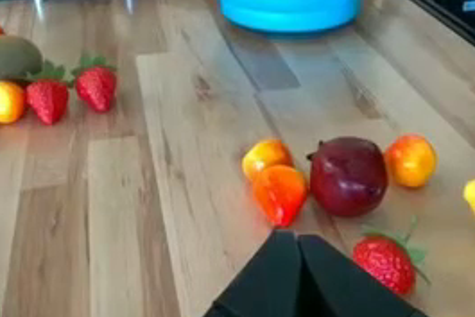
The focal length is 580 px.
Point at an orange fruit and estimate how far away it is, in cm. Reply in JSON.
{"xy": [411, 156], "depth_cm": 36.6}
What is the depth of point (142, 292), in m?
0.31
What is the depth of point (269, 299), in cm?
7.8
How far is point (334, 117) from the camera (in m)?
0.45
